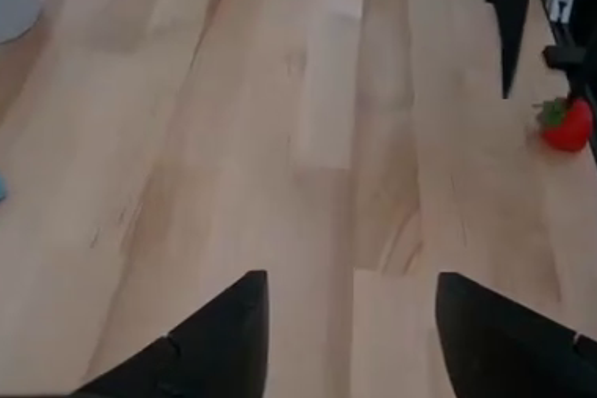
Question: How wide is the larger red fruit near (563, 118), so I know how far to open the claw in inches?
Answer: Approx. 1.6 inches

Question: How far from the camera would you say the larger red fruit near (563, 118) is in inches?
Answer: Approx. 16.2 inches

